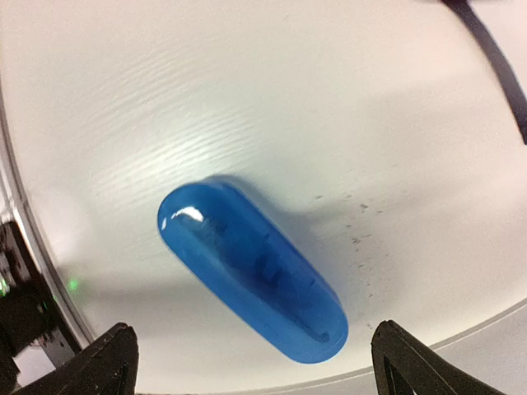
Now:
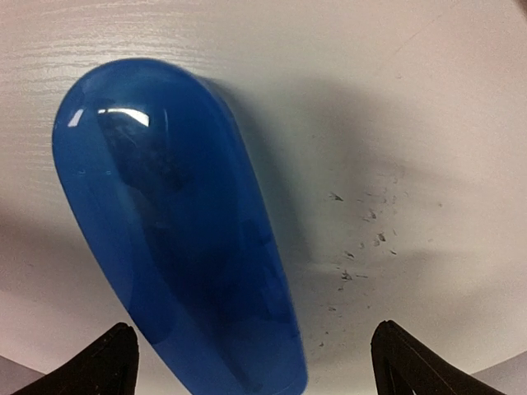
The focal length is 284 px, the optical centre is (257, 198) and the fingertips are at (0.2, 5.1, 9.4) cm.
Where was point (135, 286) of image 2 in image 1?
[232, 297]
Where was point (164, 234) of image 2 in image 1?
[231, 259]
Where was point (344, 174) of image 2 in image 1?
[315, 181]
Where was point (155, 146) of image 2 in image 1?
[203, 219]
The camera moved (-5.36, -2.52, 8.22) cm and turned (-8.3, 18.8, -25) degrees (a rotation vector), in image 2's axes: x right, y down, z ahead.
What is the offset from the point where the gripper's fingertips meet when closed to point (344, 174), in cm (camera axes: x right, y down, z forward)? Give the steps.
Same point in image 1: (315, 181)
Lens distortion: small
With the camera's turn undone = (315, 181) rotated by (8.3, -18.8, 25) degrees = (235, 147)
Parallax in x = 235 − 344 = -109 px
Pixels from centre = 235 − 257 = -22 px
Depth = (focal length × move right − pixels from centre × move ahead) / parallax = (284 × (-5.36) − (-22) × 8.22) / (-109) = (-1522.24 − (-180.84)) / (-109) = -1341.4 / (-109) = 12.3 cm
Right of the camera = (x − centre x) × depth / focal length = (344 − 257) × 12.3 / 284 = 3.8 cm
Down from the camera = (y − centre y) × depth / focal length = (174 − 198) × 12.3 / 284 = -1.0 cm
From the fingertips = (right, down, depth) − fingertips = (3.8, -1.0, 12.3) − (0.2, 5.1, 9.4) = (3.6, -6.1, 2.9) cm
Would the fingertips close on that exact spot? no
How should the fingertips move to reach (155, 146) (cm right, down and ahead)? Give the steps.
Same point in image 1: (203, 219)
Lens distortion: too large to triangulate
Depth by eye ≈ 7.6 cm
Right of the camera ≈ -2.9 cm
Down from the camera ≈ -1.5 cm
From the fingertips = (right, down, depth) − fingertips = (-2.9, -1.5, 7.6) − (0.2, 5.1, 9.4) = (-3.1, -6.6, -1.8) cm
Would the fingertips close on that exact spot? no
